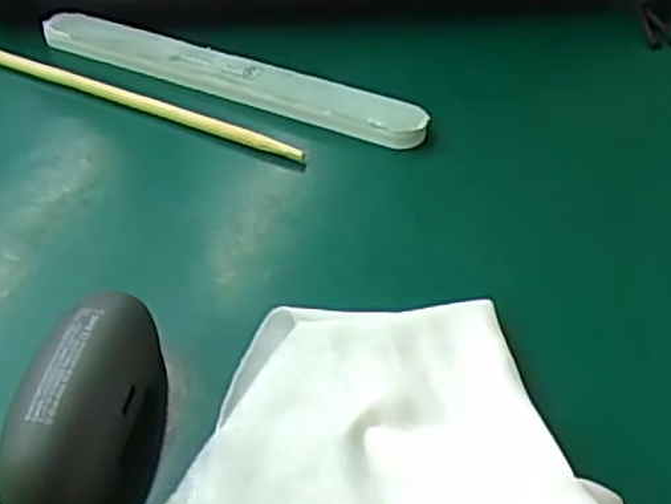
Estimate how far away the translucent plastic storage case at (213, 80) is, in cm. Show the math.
Endpoints: (43, 24), (426, 133)
Physical size ≈ 15.8 cm
Size in the image = √((426 − 43)² + (133 − 24)²) = 398 px
Focal length ≈ 800 px
Depth = focal length × physical size ÷ size in the image = 800 × 15.8 ÷ 398 = 31.8 cm
